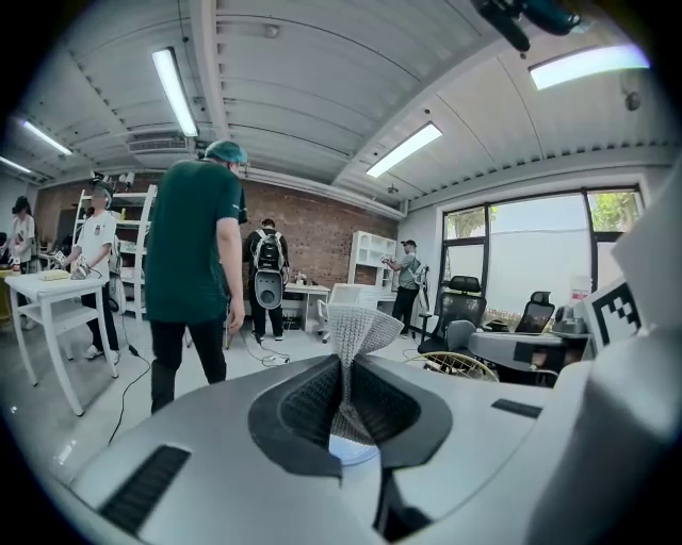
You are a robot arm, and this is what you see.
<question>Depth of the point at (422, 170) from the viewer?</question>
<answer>85.3 in.</answer>
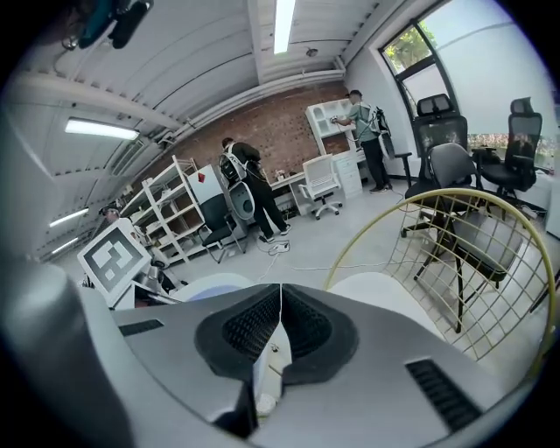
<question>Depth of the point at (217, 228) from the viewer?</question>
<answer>81.2 in.</answer>
